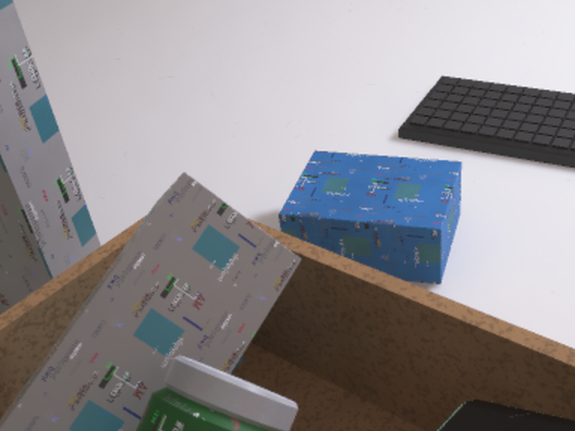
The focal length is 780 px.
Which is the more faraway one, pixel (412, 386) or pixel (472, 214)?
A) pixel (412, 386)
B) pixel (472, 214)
B) pixel (472, 214)
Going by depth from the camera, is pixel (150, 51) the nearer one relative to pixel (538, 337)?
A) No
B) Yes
A) No
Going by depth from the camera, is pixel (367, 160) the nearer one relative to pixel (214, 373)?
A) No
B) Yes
A) No
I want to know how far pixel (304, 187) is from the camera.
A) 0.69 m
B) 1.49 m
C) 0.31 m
A) 0.69 m
